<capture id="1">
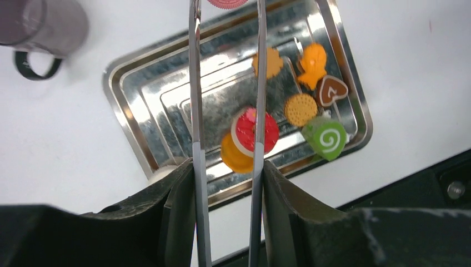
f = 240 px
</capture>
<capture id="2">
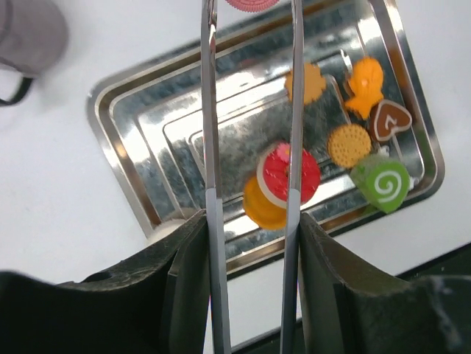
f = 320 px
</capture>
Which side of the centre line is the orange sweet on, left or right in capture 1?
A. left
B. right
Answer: B. right
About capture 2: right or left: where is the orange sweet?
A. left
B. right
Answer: B. right
